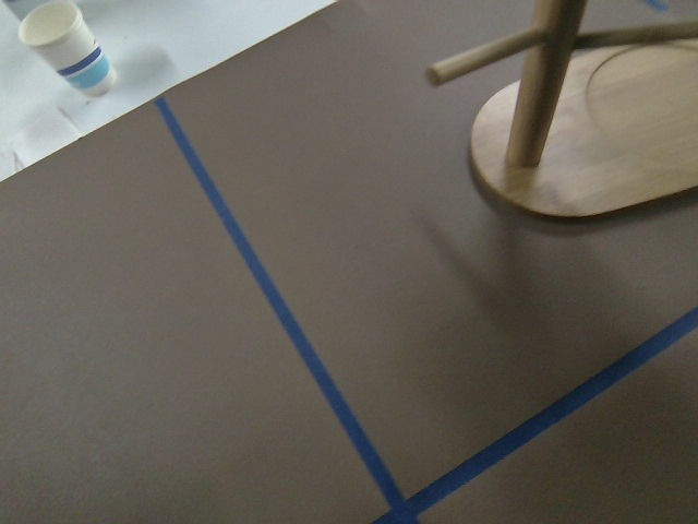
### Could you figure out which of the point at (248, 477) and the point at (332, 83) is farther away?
point at (332, 83)

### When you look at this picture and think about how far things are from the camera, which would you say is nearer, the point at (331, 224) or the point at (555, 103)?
point at (555, 103)

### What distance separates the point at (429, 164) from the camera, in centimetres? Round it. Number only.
39

